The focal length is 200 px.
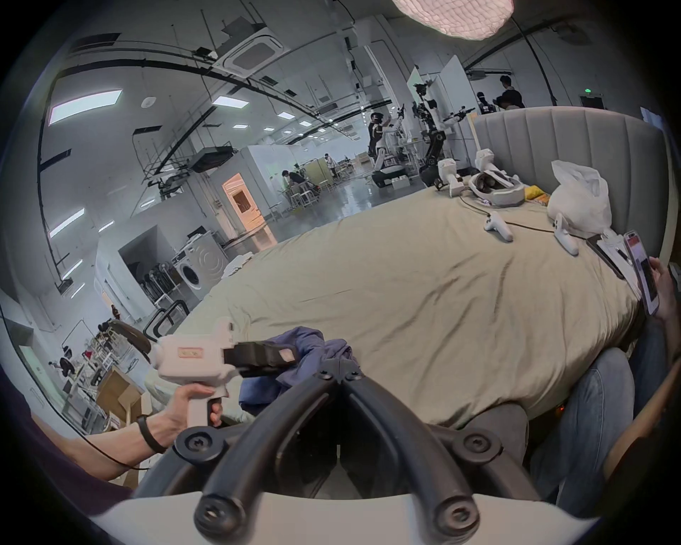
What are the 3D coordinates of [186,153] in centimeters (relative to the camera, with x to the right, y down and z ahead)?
(-564.4, -433.7, 505.1)

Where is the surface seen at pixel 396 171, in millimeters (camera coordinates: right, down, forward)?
(1089, -1977, 3530)

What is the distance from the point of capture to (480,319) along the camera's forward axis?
0.302m

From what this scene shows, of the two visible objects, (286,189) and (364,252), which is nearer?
(364,252)

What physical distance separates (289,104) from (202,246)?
6.136 m

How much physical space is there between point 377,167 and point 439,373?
13.859 feet

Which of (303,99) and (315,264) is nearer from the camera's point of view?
(315,264)

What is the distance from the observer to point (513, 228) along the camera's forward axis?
0.448 metres

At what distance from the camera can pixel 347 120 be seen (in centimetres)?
596.4

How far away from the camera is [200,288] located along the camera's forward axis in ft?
8.312

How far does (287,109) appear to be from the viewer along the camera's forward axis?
5565mm

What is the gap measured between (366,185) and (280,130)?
15.060 feet

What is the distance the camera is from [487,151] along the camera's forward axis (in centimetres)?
70.1

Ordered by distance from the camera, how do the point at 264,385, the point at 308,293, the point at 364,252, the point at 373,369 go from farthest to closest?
the point at 364,252 → the point at 308,293 → the point at 373,369 → the point at 264,385

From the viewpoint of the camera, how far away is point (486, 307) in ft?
1.038

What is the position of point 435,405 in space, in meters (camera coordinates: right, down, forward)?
(0.136, 0.189, 0.226)

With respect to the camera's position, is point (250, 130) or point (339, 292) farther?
point (250, 130)

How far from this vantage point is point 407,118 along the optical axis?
14.022ft

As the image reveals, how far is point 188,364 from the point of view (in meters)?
0.193

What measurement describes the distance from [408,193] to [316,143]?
5.397 metres

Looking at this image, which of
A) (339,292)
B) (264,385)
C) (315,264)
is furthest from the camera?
(315,264)

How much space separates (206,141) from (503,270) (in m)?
8.634

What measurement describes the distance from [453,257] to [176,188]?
28.724 feet
